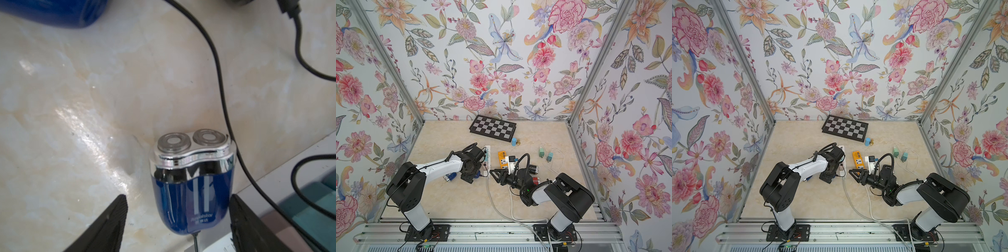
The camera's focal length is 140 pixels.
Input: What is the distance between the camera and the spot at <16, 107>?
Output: 8.6 cm
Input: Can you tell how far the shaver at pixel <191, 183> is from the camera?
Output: 8.0 cm
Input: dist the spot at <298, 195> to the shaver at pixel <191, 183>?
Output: 9.5 cm
